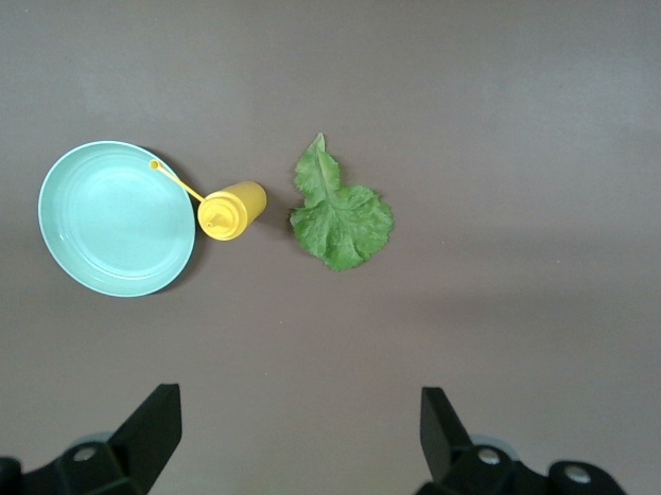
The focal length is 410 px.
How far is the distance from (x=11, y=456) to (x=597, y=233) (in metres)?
0.902

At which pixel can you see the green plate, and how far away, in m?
(116, 218), 0.532 m

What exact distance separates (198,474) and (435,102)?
631mm

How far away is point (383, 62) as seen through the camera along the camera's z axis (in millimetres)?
488

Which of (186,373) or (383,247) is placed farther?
(186,373)

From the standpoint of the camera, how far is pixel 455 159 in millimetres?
511

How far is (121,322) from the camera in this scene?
1.872 feet

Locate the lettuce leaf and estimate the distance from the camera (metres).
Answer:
[340, 218], 0.521 metres

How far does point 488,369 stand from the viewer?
1.880 ft

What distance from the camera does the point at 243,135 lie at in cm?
51.0

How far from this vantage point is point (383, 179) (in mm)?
518

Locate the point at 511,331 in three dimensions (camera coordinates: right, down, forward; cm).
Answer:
(24.9, 11.5, 56.0)

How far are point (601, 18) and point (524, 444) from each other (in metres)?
0.572

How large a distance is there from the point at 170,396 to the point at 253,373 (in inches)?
18.26

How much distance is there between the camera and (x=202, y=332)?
1.873 ft

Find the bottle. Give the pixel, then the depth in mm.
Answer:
(230, 210), 383 mm

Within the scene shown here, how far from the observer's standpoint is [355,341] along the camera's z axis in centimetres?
56.9

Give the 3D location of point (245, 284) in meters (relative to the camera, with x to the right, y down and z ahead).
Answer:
(-0.114, 0.050, 0.554)

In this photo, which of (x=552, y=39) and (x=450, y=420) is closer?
(x=450, y=420)
